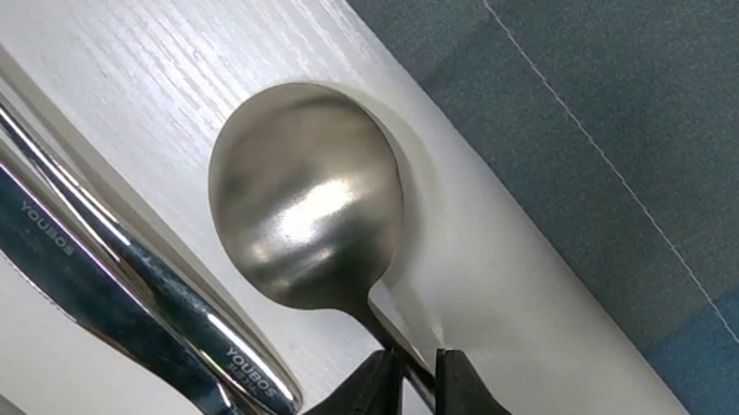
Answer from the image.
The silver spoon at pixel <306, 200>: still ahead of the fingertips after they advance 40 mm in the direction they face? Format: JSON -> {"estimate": false}
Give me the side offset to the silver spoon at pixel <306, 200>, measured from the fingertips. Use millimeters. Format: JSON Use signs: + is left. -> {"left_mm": 25}
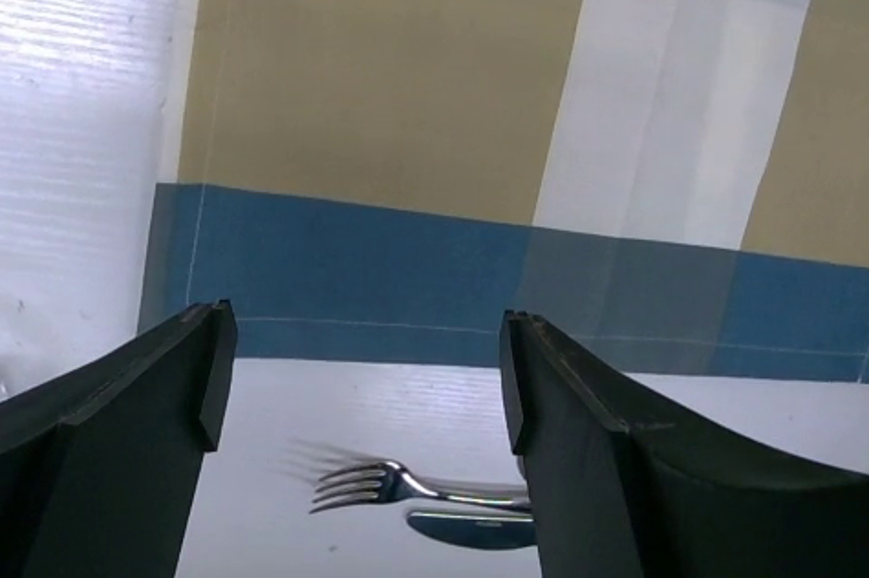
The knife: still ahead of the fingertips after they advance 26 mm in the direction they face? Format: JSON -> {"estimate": true}
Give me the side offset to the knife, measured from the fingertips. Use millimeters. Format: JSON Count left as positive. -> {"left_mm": -59}
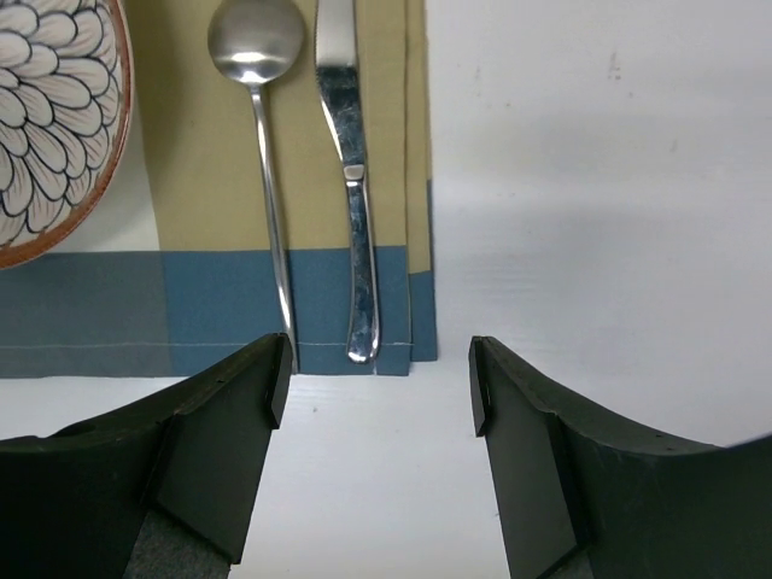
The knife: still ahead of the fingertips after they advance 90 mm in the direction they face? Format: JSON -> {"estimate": true}
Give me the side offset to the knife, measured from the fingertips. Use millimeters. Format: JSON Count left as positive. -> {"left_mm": 27}
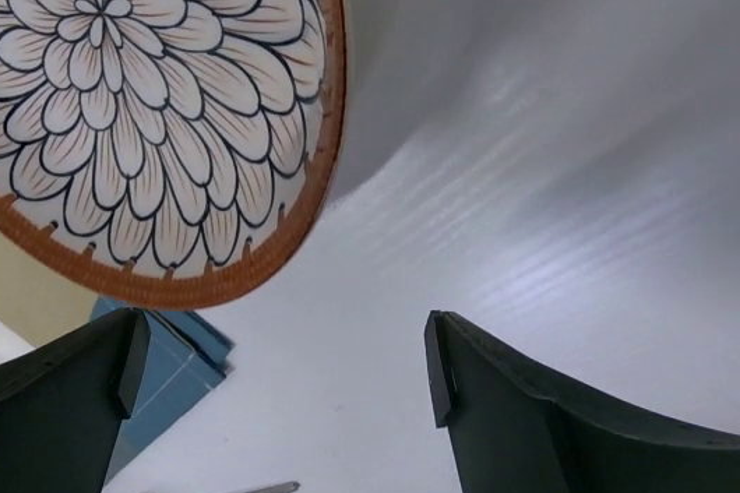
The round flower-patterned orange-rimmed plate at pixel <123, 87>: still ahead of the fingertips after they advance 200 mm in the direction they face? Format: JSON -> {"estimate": false}
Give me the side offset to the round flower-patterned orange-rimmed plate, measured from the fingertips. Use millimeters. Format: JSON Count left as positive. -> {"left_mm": 63}
